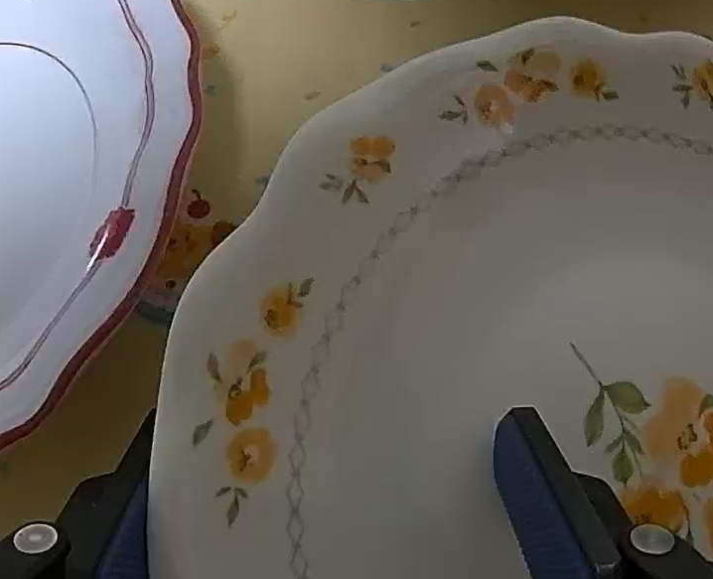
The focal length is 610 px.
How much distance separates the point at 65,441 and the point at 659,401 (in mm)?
138

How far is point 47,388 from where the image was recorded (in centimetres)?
9.9

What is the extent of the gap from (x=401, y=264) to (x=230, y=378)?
4.4 centimetres

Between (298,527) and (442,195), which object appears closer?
(298,527)

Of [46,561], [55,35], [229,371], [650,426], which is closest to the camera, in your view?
[46,561]

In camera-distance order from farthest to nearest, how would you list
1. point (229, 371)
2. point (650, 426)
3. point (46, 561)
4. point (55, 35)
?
1. point (55, 35)
2. point (650, 426)
3. point (229, 371)
4. point (46, 561)

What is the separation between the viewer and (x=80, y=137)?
14.6 centimetres

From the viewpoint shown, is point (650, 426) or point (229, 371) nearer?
point (229, 371)

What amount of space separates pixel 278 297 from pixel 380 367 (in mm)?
26

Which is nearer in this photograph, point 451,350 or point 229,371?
point 229,371

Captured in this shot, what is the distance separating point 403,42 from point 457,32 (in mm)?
17

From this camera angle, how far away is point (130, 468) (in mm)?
93

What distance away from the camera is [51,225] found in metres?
0.137

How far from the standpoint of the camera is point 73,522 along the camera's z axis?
0.078 meters

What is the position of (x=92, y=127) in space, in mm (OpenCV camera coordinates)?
(-69, -42, 146)

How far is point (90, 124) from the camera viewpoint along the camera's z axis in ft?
0.480

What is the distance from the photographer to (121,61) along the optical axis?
0.448 ft

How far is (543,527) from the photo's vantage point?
8.9cm

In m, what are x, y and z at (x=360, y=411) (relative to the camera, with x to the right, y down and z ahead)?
(0.001, 0.024, 0.119)

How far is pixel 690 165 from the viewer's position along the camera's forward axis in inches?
5.48

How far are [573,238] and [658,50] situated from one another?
5.4cm

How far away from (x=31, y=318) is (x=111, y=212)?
30 mm

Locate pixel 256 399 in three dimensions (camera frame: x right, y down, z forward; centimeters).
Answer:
(-1.8, 2.0, 10.7)
